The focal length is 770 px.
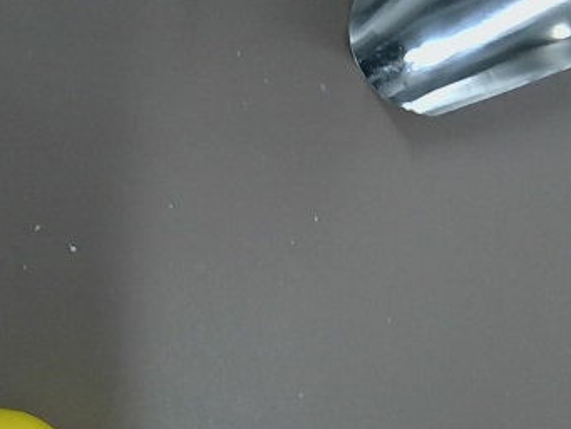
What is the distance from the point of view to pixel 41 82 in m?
0.367

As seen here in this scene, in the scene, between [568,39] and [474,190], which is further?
[474,190]

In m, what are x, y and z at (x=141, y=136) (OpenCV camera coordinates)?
(-0.070, -0.038, 0.373)

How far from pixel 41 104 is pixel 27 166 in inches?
1.21

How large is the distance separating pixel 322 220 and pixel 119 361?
121 mm

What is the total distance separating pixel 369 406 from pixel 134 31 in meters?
0.218

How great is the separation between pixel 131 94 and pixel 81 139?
3.3cm

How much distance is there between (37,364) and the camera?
1.238ft

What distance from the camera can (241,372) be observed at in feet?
1.265

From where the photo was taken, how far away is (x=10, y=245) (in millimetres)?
372

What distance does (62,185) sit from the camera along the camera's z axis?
37.2cm

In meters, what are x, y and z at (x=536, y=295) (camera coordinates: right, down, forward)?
(0.125, 0.040, 0.394)

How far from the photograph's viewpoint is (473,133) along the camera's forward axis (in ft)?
1.264

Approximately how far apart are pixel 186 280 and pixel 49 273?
0.067 m

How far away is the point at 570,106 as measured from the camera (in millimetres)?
388

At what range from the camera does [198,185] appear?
0.377m

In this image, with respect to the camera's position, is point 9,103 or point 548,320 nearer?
point 9,103

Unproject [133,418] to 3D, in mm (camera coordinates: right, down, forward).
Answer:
(-75, 101, 383)

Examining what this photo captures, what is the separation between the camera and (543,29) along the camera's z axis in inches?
14.00

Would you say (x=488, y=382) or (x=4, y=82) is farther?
(x=488, y=382)

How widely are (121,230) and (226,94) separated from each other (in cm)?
8.4
